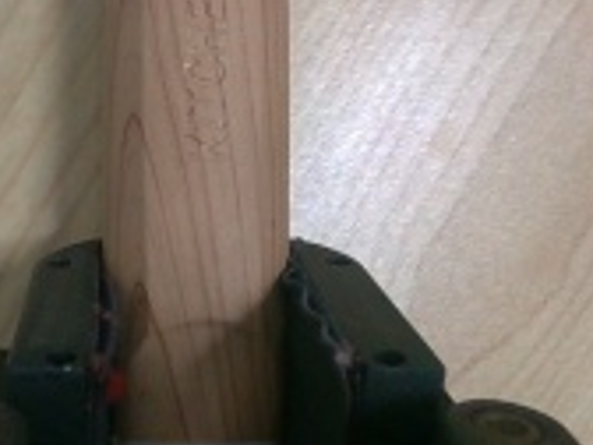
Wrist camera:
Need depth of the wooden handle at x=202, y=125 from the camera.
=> 0.078 m
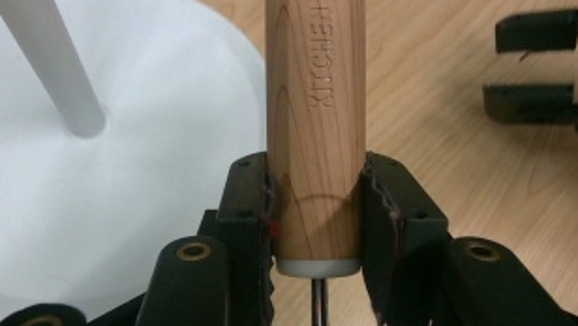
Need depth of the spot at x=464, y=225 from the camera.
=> 0.228 m
